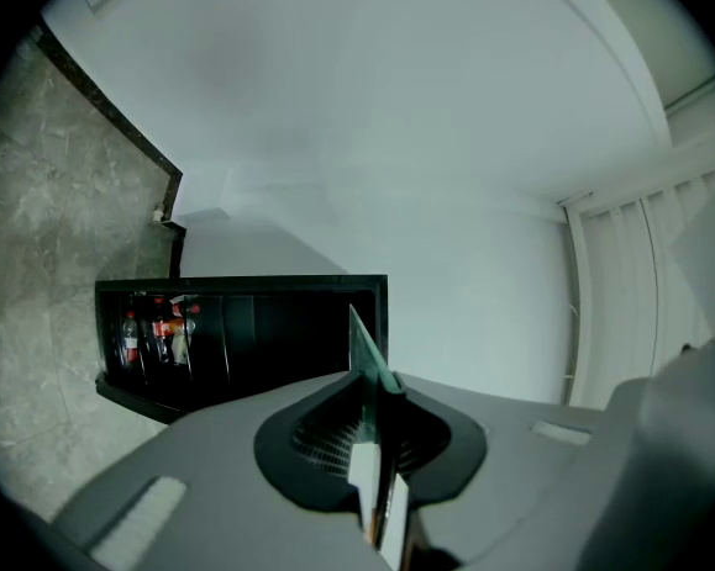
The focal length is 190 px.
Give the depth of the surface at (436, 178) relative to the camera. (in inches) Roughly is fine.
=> 34 inches
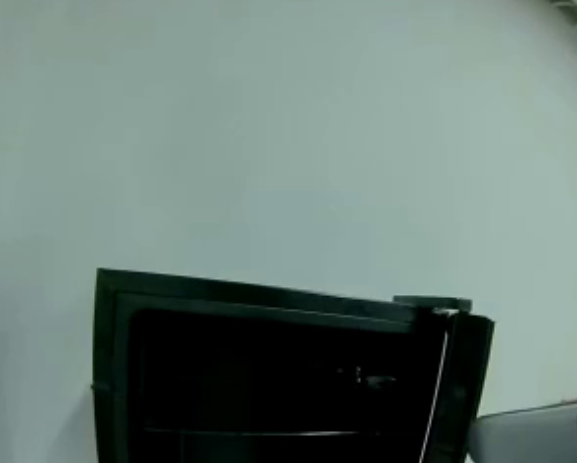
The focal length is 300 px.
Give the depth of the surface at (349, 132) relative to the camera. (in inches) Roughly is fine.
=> 30 inches
